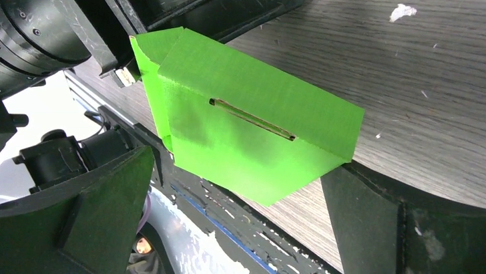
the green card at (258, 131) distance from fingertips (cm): 4.4
